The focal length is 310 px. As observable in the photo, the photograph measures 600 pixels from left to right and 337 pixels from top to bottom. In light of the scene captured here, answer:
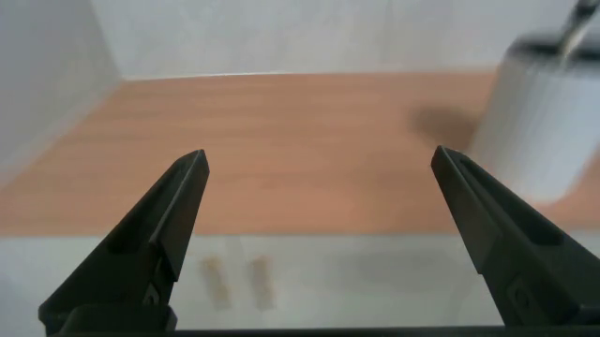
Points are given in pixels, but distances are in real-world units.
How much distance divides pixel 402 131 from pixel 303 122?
210mm

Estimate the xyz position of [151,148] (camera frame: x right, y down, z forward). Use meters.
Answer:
(-0.305, -0.046, 0.626)

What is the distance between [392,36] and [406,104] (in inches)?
9.73

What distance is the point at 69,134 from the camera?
0.700 m

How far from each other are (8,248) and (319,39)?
79.6 centimetres

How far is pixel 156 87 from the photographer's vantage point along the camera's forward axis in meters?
0.881

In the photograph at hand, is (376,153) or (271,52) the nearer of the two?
(376,153)

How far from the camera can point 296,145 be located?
0.599 metres

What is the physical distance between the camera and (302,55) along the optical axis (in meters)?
0.866

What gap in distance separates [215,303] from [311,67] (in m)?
0.671

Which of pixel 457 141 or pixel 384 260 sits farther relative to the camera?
pixel 457 141

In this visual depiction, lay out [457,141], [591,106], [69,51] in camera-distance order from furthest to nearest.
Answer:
[69,51] > [457,141] > [591,106]

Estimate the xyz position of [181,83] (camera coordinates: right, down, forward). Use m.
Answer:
(-0.346, -0.257, 0.894)

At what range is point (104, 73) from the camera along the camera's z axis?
838 millimetres

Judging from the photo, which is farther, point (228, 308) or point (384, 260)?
point (228, 308)

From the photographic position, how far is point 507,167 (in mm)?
426

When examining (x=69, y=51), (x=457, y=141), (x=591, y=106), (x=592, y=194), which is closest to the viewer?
(x=591, y=106)

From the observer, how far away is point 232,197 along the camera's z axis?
0.493 metres

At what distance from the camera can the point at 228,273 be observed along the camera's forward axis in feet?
1.635

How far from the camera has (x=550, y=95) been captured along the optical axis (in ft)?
1.151

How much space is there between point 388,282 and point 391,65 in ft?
2.063

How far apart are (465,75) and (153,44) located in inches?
34.44

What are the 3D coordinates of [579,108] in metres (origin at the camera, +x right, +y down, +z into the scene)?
(0.324, -0.072, 0.343)
